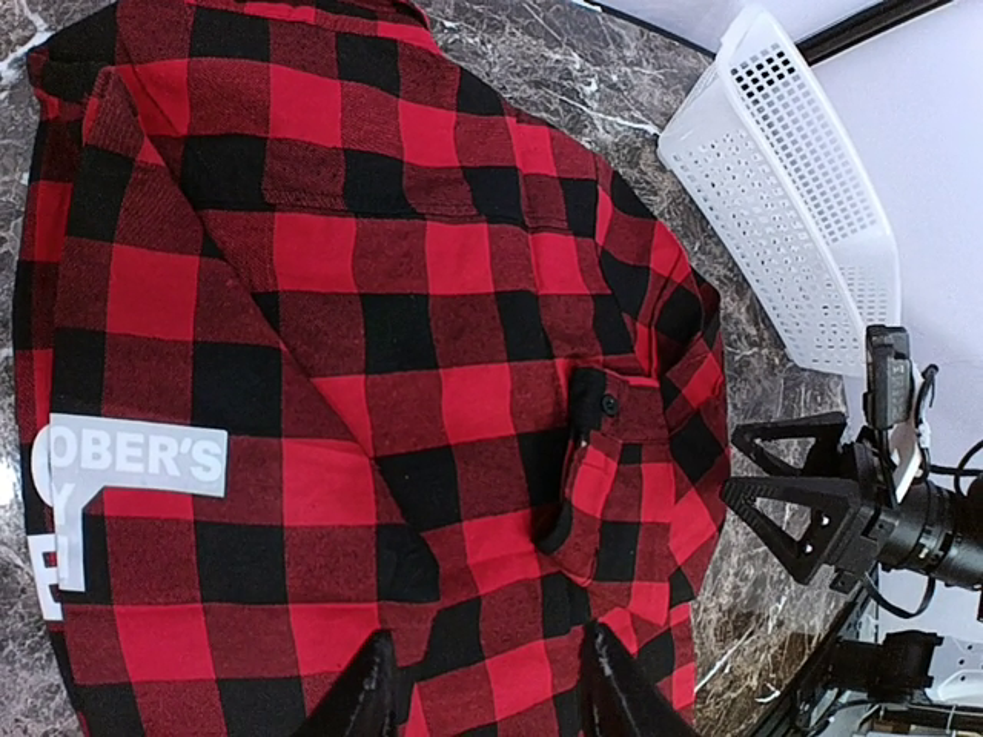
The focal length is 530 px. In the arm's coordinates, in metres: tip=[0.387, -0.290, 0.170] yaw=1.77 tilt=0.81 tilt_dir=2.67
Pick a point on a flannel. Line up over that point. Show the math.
Flannel: at (304, 244)
Going straight down, the gripper lands at: (315, 555)
Offset right in the image ≈ -0.007 m
Offset up in the image ≈ 0.136 m
Image right, in the arm's axes = (cos(yaw), sin(yaw)) = (cos(1.77), sin(1.77)) = (-0.198, 0.980)
Image up, in the arm's axes = (-sin(yaw), cos(yaw)) = (-0.980, -0.198)
Move = offset right × image right + offset up × image up = -0.007 × (-0.198, 0.980) + 0.136 × (-0.980, -0.198) = (-0.132, -0.034) m
Target = tip + move = (0.387, -0.290) + (-0.132, -0.034) = (0.255, -0.324) m
Distance to move = √((-0.132)² + (-0.034)²) = 0.136 m
Lined up already (within 0.02 m)? 0.136 ≥ 0.02, so no
